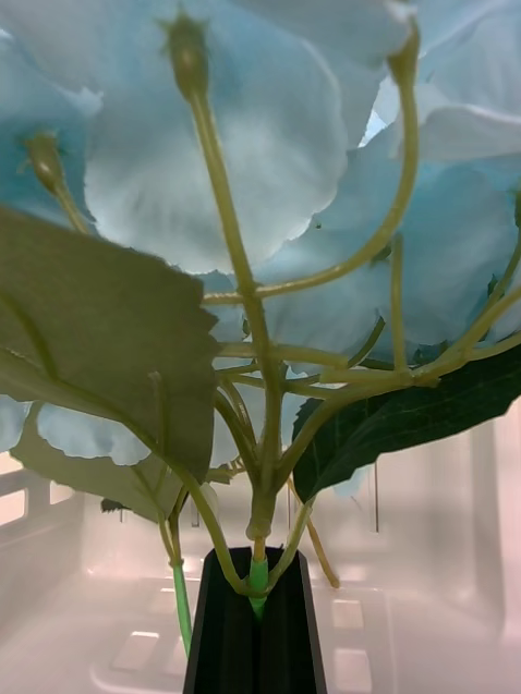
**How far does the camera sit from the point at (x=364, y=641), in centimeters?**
approximately 20.6 cm

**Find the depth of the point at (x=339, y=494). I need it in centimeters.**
approximately 24.0 cm

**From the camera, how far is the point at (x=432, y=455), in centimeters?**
approximately 24.7 cm

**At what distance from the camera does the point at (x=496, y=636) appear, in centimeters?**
approximately 20.2 cm

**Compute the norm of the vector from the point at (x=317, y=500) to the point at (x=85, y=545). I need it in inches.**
approximately 6.0 in

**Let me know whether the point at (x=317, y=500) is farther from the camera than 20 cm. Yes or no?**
yes

